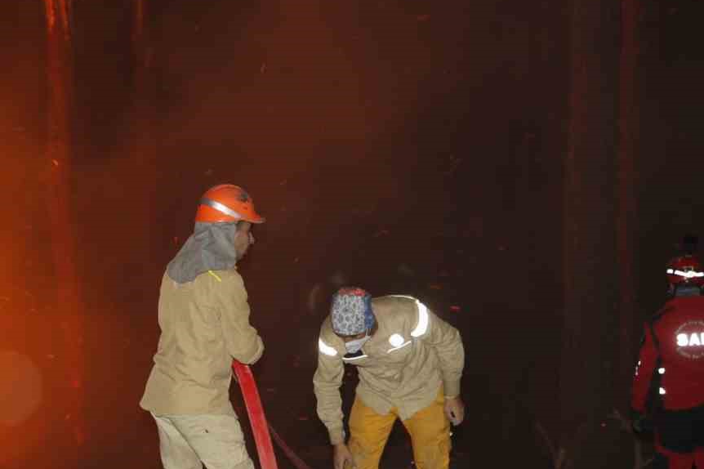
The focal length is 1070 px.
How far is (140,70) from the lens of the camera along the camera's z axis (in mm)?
13069

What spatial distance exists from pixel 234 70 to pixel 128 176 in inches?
72.7

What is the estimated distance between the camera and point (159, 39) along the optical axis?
43.1ft

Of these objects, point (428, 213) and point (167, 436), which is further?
point (428, 213)

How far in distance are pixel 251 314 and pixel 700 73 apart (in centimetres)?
594

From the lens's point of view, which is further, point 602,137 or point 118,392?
point 118,392

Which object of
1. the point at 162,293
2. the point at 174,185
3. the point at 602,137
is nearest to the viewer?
the point at 162,293

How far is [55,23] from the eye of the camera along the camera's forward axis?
44.0 ft

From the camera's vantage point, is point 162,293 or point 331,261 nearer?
point 162,293

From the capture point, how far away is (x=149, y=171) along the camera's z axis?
13121 millimetres

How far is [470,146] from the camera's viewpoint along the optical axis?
12559mm

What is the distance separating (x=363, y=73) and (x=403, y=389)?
24.8 ft

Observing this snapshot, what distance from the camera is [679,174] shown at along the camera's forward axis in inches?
456

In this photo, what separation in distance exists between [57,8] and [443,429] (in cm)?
924

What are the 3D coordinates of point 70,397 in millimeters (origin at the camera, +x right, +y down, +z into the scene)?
(-3585, 2079, 13670)

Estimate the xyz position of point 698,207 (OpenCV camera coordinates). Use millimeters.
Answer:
(3759, -295, 11598)

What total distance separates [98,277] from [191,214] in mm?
1537

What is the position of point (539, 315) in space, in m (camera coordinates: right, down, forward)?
(2.19, 0.95, 12.46)

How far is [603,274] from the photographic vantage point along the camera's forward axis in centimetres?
1131

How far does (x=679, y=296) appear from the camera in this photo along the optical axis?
23.5ft

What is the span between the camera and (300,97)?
1307 centimetres

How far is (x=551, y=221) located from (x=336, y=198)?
2.58 metres

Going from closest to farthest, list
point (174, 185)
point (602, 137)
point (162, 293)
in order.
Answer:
point (162, 293) → point (602, 137) → point (174, 185)
